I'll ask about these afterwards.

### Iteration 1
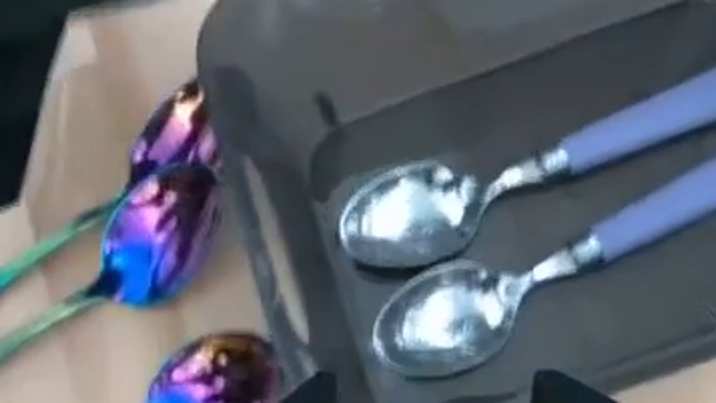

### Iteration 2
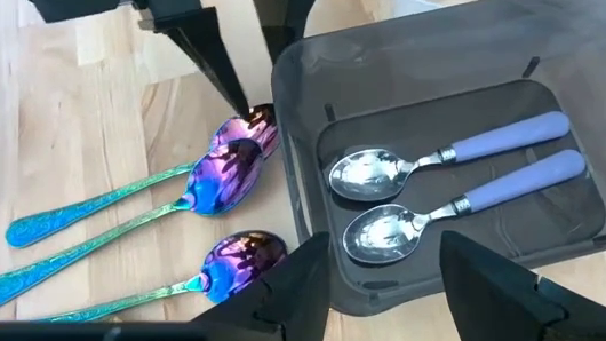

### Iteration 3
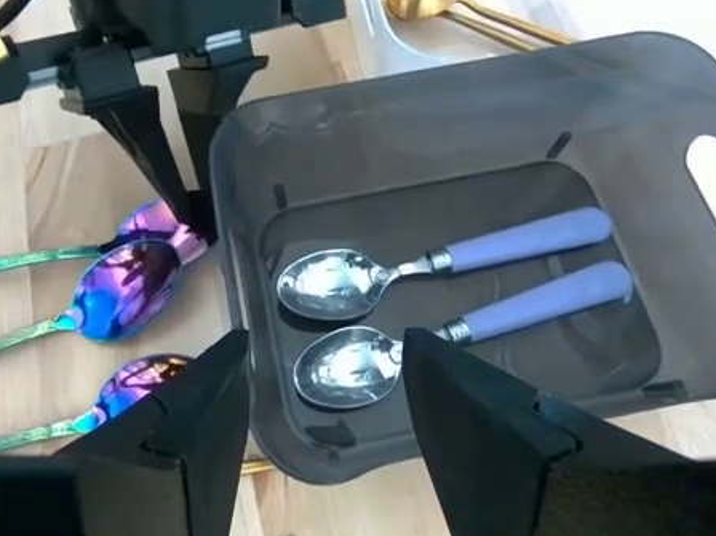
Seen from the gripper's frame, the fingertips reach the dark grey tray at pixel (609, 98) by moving 13.2 centimetres right, 4.2 centimetres up and 14.0 centimetres forward.
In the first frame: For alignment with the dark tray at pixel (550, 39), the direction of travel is right.
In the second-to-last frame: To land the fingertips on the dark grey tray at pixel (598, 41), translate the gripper 12.8 centimetres right, 5.6 centimetres up and 12.9 centimetres forward.
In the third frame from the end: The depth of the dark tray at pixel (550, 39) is 24.7 centimetres.
